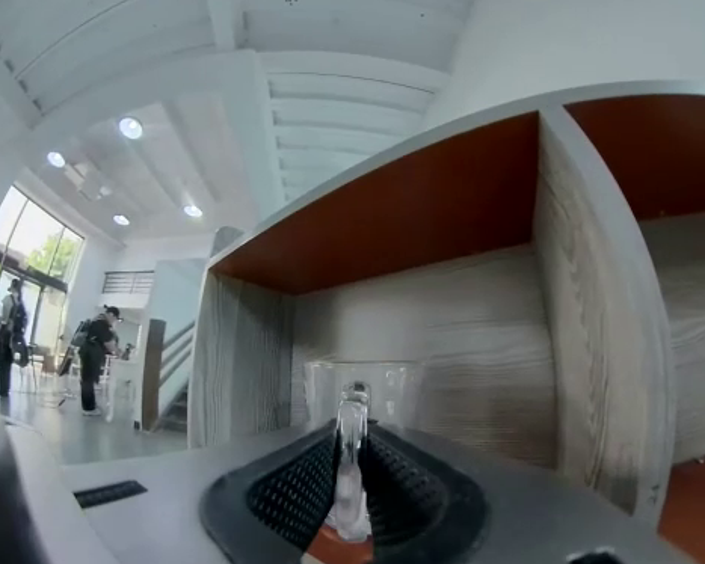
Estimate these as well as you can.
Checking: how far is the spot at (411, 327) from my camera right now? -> Looks like 21.7 cm.
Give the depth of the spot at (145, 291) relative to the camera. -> Close to 396.0 cm.
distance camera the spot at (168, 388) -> Roughly 225.6 cm from the viewpoint.
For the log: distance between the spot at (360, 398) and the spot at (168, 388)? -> I'd say 343.6 cm.
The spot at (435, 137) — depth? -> Somewhere near 10.2 cm.
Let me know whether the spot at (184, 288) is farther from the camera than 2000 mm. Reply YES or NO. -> YES.
